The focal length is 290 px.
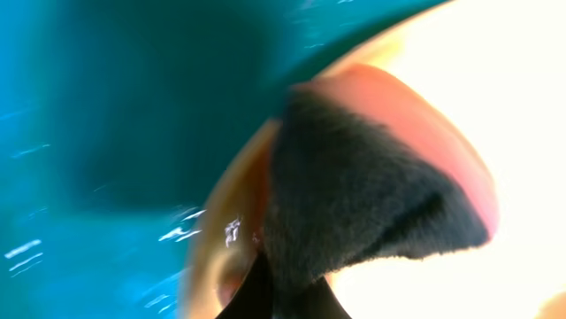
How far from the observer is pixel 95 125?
74 mm

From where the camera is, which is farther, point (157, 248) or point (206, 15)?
point (157, 248)

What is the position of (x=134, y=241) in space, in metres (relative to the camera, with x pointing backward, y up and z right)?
(-0.093, -0.026, -0.049)

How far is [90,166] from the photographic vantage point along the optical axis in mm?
79

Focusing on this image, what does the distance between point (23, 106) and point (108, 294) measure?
0.222 ft

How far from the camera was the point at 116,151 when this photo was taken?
0.257 ft

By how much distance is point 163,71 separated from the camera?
72 mm

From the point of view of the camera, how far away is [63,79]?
0.222 feet

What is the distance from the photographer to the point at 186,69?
0.074 meters

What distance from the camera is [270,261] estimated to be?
7.7 centimetres

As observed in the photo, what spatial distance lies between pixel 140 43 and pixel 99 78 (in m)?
0.013

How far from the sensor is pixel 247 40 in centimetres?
7.3

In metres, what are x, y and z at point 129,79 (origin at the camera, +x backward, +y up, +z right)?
(-0.071, 0.020, -0.038)

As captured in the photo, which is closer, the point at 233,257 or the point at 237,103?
the point at 237,103

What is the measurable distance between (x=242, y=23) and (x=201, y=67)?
0.60 inches

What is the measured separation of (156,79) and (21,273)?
0.253 feet

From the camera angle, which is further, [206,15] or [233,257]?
[233,257]

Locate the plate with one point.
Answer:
(504, 97)
